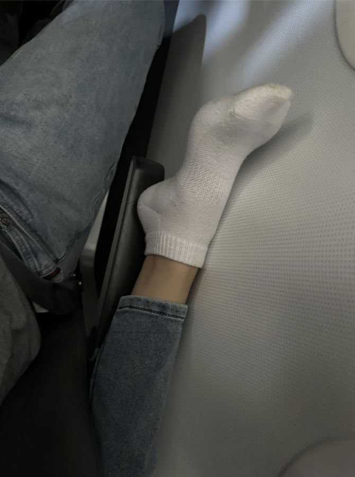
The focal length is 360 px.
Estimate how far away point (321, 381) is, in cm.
28.2
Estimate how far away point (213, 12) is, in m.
0.511
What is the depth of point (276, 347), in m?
0.311
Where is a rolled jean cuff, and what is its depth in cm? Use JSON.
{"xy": [153, 306], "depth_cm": 37.2}
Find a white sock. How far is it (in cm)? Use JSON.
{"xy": [209, 171], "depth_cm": 39.0}
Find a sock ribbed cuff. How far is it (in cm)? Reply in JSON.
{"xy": [175, 248], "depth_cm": 39.0}
